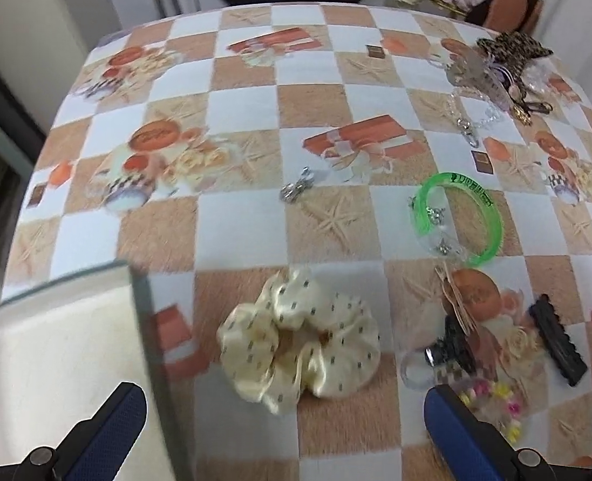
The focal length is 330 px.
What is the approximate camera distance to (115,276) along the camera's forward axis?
0.666 feet

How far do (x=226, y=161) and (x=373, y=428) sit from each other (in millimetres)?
229

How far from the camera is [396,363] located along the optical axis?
0.656ft

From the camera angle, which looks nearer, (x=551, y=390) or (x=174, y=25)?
(x=551, y=390)

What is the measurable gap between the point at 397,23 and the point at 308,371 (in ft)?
1.456

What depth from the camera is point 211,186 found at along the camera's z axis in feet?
0.842

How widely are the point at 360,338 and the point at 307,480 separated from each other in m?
0.097

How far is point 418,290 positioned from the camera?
0.727ft

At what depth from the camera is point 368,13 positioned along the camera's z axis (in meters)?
0.379

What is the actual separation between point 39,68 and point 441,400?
3.342ft

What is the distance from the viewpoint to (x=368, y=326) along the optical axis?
0.200m

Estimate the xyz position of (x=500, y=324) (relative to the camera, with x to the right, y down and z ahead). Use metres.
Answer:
(0.155, 0.057, 0.211)

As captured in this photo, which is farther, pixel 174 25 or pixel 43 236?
pixel 174 25

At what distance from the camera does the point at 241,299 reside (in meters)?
0.218

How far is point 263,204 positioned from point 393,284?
111mm

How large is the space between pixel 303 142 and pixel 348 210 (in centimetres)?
7.4

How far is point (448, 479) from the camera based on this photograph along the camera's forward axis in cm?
16.4

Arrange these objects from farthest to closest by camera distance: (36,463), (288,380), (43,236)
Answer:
(43,236) > (288,380) > (36,463)

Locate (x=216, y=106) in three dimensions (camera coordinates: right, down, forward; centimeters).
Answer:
(-7.4, -13.0, 29.6)

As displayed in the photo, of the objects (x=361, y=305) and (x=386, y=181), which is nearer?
(x=361, y=305)

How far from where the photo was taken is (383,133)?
0.283 meters

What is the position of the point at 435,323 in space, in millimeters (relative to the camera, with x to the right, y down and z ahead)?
(98, 55, 212)

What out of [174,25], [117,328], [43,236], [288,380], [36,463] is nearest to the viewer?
[36,463]
